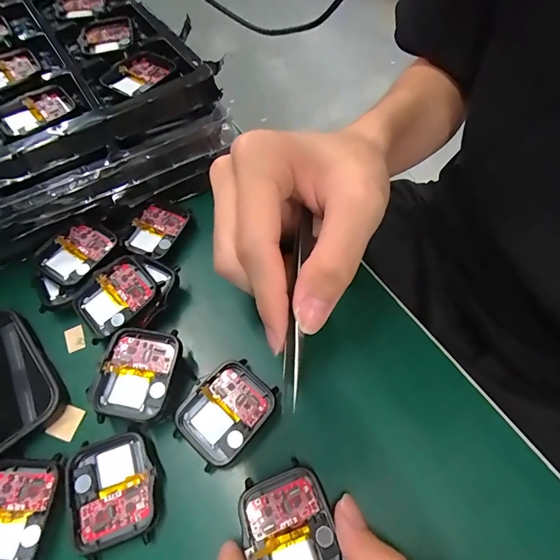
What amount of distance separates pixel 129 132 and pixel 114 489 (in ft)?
0.62

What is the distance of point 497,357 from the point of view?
14.69 inches

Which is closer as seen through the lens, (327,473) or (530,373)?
(327,473)

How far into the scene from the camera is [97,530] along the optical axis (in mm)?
158

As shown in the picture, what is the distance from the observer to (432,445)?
18.8 centimetres

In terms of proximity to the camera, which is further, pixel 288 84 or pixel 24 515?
pixel 288 84

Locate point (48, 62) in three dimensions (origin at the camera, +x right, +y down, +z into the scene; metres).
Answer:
(-0.168, -0.157, 0.266)

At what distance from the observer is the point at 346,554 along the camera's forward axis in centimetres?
14.1

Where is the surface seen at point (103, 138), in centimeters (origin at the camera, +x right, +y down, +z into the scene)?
(-10.1, -8.0, 20.9)

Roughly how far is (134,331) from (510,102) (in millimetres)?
332

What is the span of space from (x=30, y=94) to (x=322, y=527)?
0.29 meters

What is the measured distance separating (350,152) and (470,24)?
0.728 ft

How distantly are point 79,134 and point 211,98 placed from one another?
0.08 meters

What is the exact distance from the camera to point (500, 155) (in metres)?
0.32

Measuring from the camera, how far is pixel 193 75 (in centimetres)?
21.9

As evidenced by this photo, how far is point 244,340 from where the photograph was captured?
0.849 ft

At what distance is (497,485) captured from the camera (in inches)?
6.83

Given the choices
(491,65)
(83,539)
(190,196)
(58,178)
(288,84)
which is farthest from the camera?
(288,84)

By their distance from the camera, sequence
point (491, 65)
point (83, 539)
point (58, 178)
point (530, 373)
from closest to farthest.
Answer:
point (83, 539) < point (58, 178) < point (491, 65) < point (530, 373)

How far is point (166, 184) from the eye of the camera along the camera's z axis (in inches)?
9.67

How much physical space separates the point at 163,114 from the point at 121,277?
0.10m

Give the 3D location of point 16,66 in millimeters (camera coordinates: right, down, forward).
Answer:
(-178, -144, 249)

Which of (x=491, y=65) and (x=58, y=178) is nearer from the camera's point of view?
(x=58, y=178)
